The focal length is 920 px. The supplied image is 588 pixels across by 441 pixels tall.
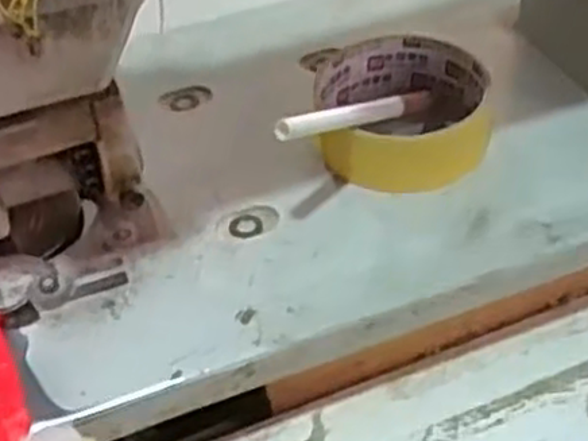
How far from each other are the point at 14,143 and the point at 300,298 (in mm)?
121

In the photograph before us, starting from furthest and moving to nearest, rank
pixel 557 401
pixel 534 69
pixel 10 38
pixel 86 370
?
1. pixel 534 69
2. pixel 557 401
3. pixel 86 370
4. pixel 10 38

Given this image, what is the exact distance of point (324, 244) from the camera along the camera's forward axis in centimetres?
38.4

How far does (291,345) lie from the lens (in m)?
0.35

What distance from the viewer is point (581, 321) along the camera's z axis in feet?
1.34

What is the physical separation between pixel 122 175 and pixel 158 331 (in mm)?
63

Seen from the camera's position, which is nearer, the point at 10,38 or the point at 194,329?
the point at 10,38

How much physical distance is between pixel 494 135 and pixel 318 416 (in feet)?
0.50

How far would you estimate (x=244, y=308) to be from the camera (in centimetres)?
36.1

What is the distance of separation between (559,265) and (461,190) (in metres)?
0.06

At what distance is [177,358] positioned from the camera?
0.35m

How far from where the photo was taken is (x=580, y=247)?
14.59 inches

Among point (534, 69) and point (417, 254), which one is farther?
point (534, 69)

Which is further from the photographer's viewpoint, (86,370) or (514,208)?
(514,208)

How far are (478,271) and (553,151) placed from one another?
0.09 metres

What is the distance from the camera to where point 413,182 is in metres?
0.40

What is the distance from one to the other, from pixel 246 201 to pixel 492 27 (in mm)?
182

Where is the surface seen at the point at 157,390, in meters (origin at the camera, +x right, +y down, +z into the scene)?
(-0.050, 0.062, 0.339)

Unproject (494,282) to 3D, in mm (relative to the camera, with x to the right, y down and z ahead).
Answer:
(80, 25, 364)

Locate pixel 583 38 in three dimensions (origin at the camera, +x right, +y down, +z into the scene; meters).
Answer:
(0.147, -0.093, 0.460)

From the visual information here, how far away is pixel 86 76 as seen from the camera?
32.3 centimetres

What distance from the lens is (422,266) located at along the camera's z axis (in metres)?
0.37

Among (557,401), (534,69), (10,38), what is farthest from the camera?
(534,69)
